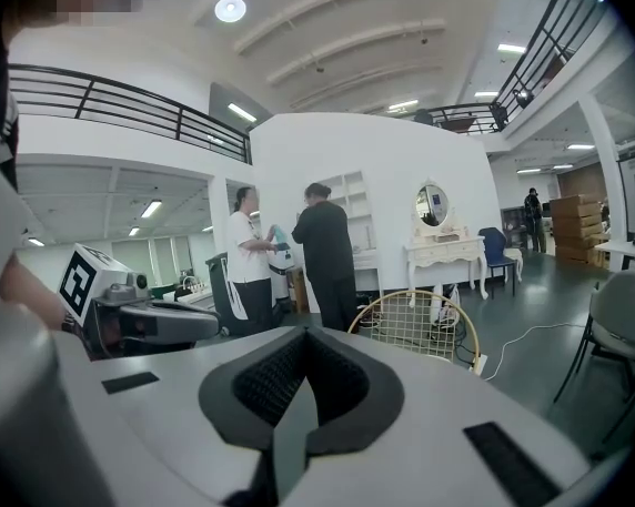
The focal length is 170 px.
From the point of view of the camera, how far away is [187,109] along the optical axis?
177.4cm

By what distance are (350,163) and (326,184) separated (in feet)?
1.601

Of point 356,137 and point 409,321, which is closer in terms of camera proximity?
point 409,321

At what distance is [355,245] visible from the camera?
2278mm

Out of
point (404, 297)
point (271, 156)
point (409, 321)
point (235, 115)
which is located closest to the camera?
point (409, 321)

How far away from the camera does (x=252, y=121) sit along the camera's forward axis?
175.82 inches

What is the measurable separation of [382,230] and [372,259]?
64.2 cm

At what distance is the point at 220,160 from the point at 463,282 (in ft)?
14.052

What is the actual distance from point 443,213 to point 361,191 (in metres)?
1.183

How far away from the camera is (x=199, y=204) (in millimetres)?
3746

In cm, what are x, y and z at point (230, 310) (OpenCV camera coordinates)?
(-107.0, 71.2, 188.3)

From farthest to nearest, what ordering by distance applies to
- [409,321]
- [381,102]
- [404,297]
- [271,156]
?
[381,102], [271,156], [404,297], [409,321]

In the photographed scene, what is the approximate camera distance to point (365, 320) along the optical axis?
1.846 metres

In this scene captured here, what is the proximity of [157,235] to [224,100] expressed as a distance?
17.132 ft

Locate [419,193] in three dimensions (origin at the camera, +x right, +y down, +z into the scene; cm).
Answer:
(141.3, -81.5, 207.1)

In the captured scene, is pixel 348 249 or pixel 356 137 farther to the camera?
pixel 356 137

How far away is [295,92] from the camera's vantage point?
4450 mm

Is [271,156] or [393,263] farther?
[271,156]

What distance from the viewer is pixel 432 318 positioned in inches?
55.30

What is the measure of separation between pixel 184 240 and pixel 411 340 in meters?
7.432

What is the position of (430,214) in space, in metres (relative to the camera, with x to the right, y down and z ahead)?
(1.550, -0.518, 2.054)

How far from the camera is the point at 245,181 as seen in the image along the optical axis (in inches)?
118.48

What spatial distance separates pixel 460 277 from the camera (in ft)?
6.535
